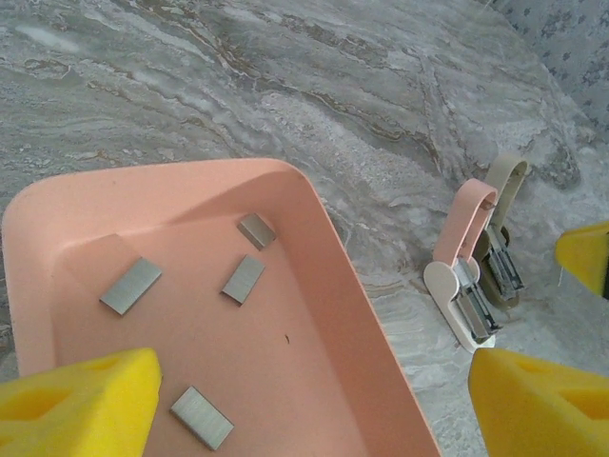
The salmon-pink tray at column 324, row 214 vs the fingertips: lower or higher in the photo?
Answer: higher
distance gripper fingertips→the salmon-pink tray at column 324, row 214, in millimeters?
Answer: 106
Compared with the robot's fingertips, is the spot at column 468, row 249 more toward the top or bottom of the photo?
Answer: top
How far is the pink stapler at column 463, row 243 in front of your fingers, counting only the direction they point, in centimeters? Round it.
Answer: 15
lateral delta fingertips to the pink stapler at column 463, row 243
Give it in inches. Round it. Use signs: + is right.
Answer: 4
